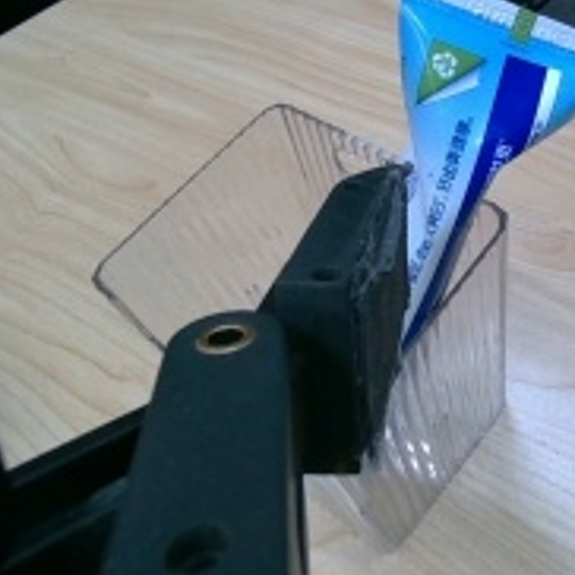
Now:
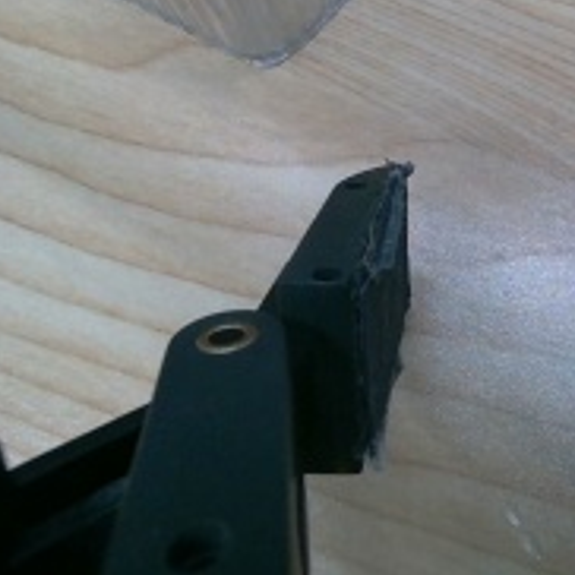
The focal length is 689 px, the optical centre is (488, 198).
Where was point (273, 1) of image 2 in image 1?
[392, 534]
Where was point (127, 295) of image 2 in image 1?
out of view
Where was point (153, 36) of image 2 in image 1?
[327, 525]
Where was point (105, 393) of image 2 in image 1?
out of view
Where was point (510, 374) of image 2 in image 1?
out of view
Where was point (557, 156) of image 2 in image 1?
out of view
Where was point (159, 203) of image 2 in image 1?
out of view
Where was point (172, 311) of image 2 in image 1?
out of view
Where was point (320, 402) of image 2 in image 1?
on the gripper
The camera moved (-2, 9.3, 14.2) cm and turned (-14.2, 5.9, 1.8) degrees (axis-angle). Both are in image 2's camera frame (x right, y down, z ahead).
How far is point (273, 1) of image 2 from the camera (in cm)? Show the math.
Same point in image 1: (392, 534)
Lens distortion: small
Without the rotation = (392, 534) rotated by (14.2, -5.9, -1.8) degrees = (337, 349)
Parallax in y = 349 − 1 = 348 px
Pixels from centre = 349 − 198 = 151 px
Depth = (focal length × move down − pixels from centre × move ahead) ÷ parallax = (689 × 9.3 − 151 × 14.2) ÷ 348 = (6407.7 − 2144.2) ÷ 348 = 4263.5 ÷ 348 = 12.3 cm
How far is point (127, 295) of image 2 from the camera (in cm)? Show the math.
Same point in image 1: out of view, so can't triangulate
Depth by eye ≈ 11.1 cm
